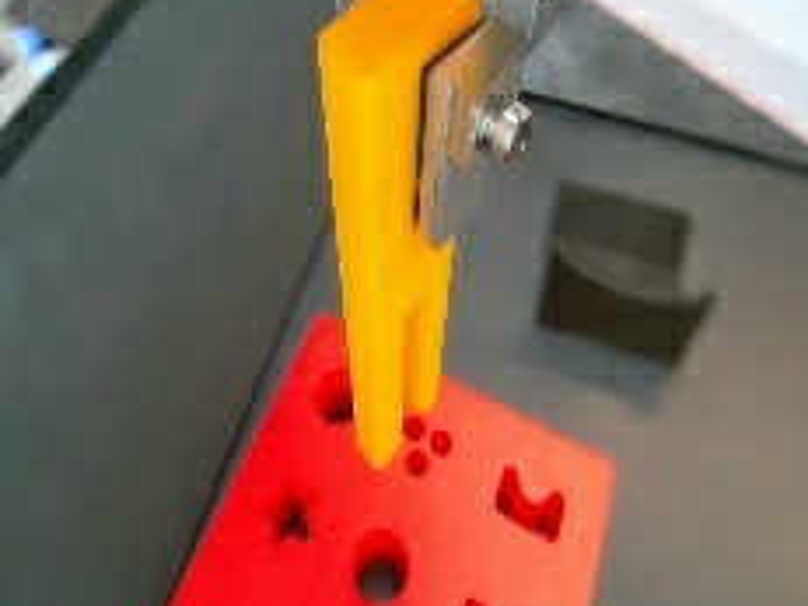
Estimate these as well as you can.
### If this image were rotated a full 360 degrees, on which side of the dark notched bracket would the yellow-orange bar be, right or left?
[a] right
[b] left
[b]

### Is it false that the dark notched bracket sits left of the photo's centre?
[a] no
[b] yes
[b]

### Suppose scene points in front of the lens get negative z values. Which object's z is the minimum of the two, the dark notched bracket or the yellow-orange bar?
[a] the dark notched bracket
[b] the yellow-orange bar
[a]

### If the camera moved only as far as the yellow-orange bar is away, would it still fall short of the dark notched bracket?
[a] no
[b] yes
[b]

